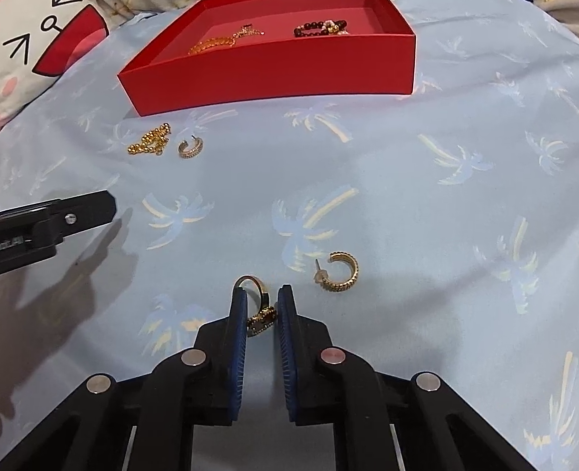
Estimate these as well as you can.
Prompt: Distance from the red box at (272,70) to the surface at (271,19) in mm?
Response: 217 mm.

Prompt: does the red box at (272,70) exceed 500 mm in distance from the camera
Yes or no?
Response: No.

Prompt: What is the depth value of the surface at (481,149) in mm?
Response: 164 mm.

Prompt: How do the surface at (116,303) and the surface at (174,145) compare, which is closer to the camera?
Response: The surface at (116,303).

Prompt: What's the depth of the surface at (191,28) in this frame in mm?
Response: 315 mm.

Prompt: Say which is more distant from the camera: the surface at (271,19) or the surface at (103,126).
Response: The surface at (271,19).

Prompt: Using depth, how far is the surface at (103,126) from the surface at (305,10) in mm?
Response: 302 mm.

